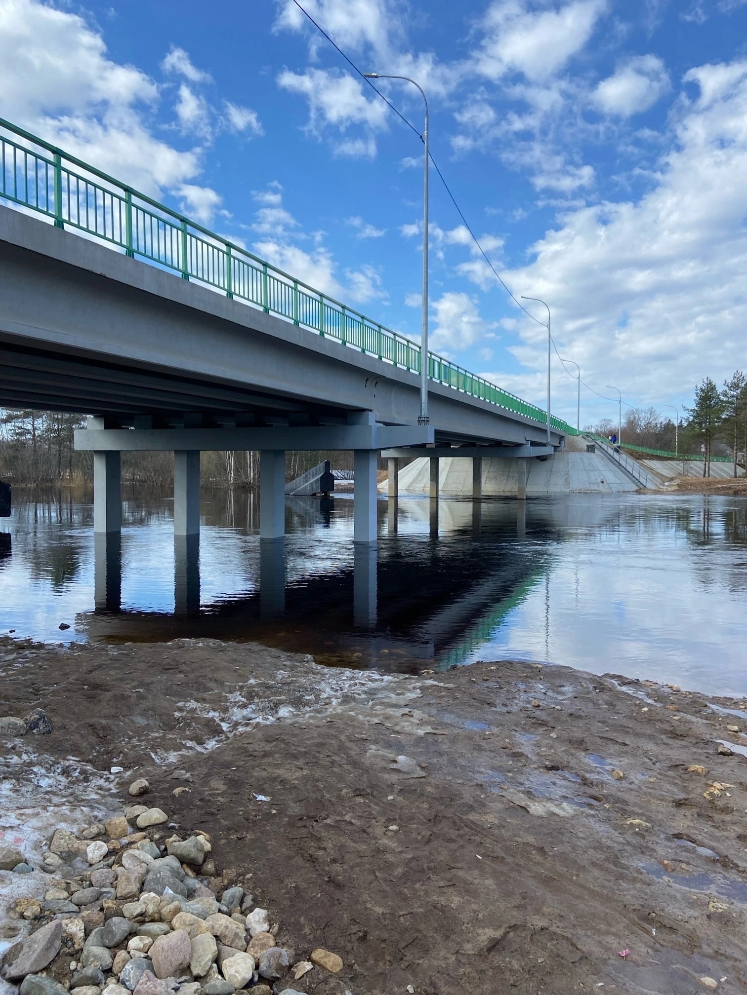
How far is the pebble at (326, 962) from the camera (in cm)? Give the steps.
Edges: (311, 952), (342, 968)
Physical size: about 17.8 cm
Size in the image = sqrt((342 - 311)^2 + (968 - 952)^2) = 35 px
Focal length: about 670 px
Distance from the camera = focal length * physical size / size in the image = 670 * 17.8 / 35 = 340.7 cm
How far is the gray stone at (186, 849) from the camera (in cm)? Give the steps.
Edges: (167, 851), (205, 851)
Physical size: about 23.5 cm
Size in the image = 205 - 167 = 38 px
Distance from the camera = focal length * physical size / size in the image = 670 * 23.5 / 38 = 414.3 cm
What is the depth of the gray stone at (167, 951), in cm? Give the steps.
Edges: (170, 931), (170, 976)
Physical size: about 21.9 cm
Size in the image = 976 - 931 = 45 px
Distance from the camera = focal length * physical size / size in the image = 670 * 21.9 / 45 = 326.1 cm
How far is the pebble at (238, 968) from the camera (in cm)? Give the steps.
Edges: (238, 952), (238, 989)
Physical size: about 17.9 cm
Size in the image = 989 - 952 = 37 px
Distance from the camera = focal length * physical size / size in the image = 670 * 17.9 / 37 = 324.1 cm
